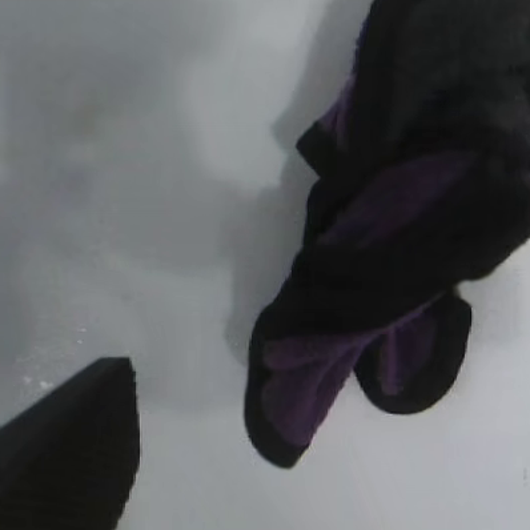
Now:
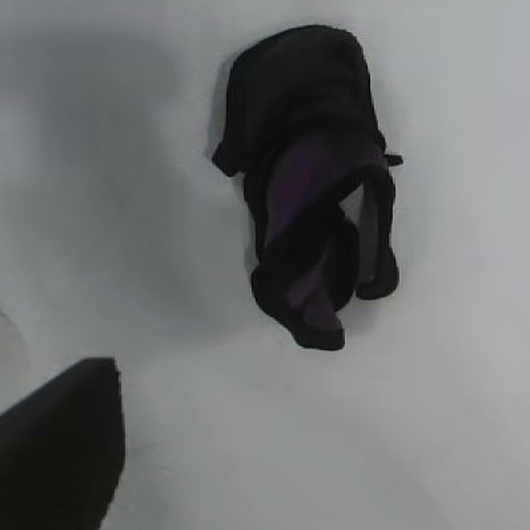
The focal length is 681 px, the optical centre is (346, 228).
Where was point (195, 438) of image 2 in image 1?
out of view
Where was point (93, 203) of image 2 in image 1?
out of view
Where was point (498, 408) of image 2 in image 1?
out of view
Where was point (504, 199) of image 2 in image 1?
hidden
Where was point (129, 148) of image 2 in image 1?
out of view
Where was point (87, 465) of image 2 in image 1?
on the gripper
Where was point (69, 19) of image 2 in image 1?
out of view
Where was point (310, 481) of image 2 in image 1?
out of view
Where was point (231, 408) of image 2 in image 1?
out of view
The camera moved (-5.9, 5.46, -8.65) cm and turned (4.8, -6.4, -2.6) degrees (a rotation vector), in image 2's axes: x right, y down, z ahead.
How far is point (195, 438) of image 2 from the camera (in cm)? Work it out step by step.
In image 1: out of view, so can't triangulate
Estimated depth ≈ 33.1 cm
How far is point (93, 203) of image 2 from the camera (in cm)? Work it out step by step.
In image 1: out of view, so can't triangulate
Estimated depth ≈ 34.8 cm
